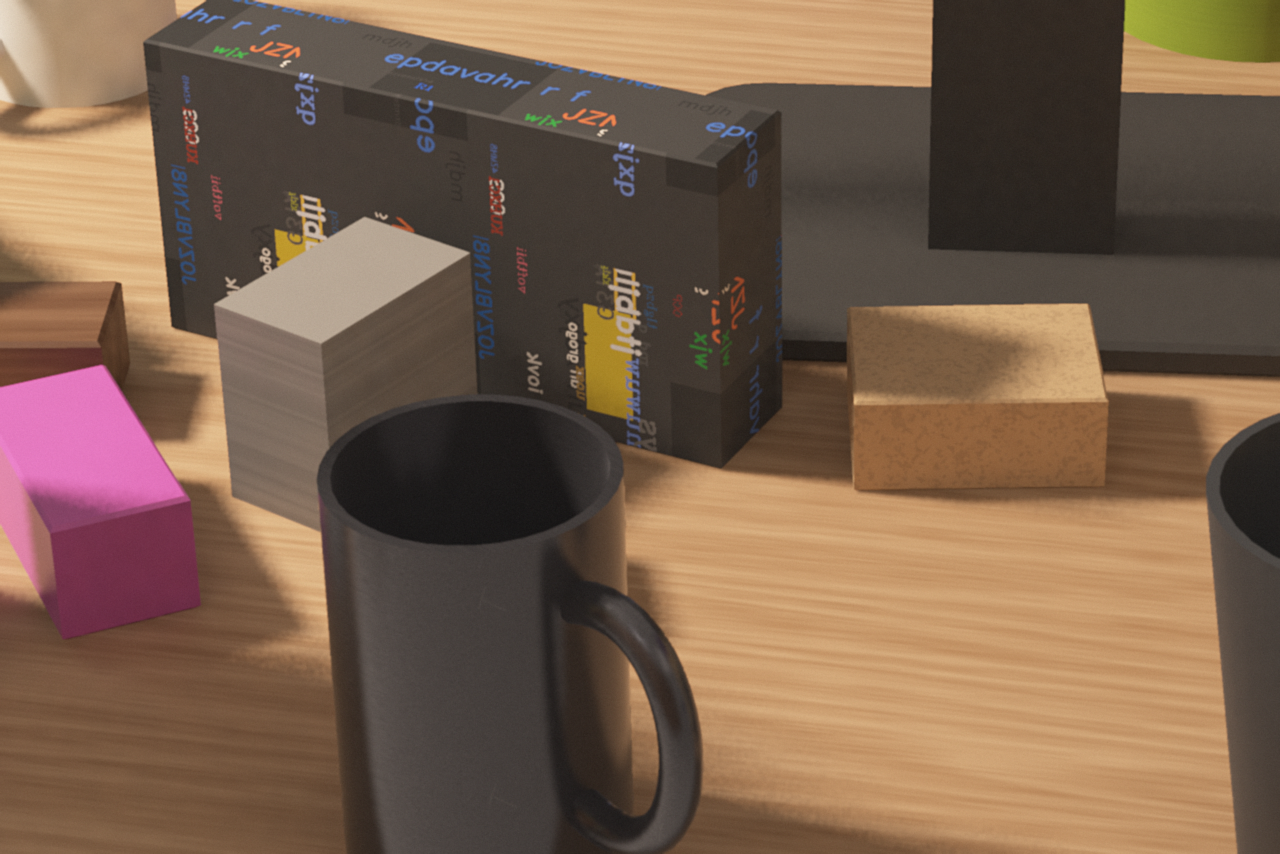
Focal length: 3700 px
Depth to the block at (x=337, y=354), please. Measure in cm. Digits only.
96.6

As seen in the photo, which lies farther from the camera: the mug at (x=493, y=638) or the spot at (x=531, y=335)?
spot at (x=531, y=335)

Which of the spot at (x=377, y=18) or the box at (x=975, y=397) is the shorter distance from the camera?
box at (x=975, y=397)

